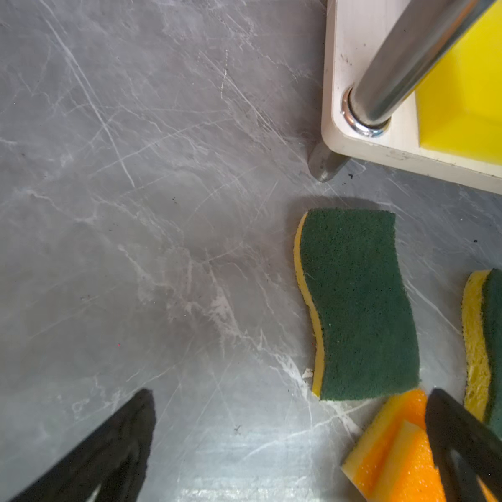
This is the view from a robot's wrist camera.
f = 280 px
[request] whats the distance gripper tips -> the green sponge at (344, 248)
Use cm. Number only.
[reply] 10.8
